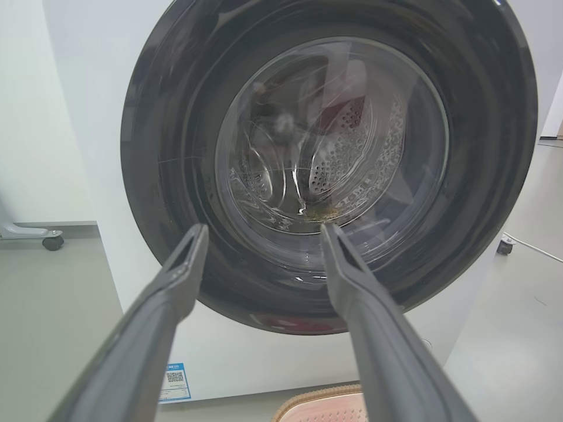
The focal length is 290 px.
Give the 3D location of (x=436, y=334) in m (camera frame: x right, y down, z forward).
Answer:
(0.291, 0.233, 0.539)

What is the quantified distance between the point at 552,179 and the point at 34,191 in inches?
112.20

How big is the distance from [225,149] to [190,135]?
0.153ft

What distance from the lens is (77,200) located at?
102.2 centimetres

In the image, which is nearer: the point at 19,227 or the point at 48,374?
the point at 48,374

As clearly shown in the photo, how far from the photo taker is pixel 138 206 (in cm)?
30.6

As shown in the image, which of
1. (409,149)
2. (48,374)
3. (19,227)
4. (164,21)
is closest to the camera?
(164,21)

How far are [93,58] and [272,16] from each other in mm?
179

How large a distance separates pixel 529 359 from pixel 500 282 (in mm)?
307

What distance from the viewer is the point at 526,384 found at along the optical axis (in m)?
0.608

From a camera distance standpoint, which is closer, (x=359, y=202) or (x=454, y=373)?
(x=359, y=202)

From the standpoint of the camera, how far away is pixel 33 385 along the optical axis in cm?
53.0

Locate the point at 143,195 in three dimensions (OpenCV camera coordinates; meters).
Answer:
(-0.151, -0.017, 0.303)

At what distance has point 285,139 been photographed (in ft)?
1.221

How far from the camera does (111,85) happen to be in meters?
0.282

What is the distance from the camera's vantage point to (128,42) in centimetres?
27.0

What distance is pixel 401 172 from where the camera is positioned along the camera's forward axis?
416mm

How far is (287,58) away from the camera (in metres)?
0.297

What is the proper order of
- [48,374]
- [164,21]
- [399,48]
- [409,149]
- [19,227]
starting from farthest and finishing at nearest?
[19,227]
[48,374]
[409,149]
[399,48]
[164,21]

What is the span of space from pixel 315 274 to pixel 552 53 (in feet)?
1.254

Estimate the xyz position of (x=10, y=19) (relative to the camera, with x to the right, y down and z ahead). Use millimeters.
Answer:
(-784, -563, 752)

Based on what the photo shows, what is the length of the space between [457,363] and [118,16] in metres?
0.866

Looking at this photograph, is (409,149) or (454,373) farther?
(454,373)
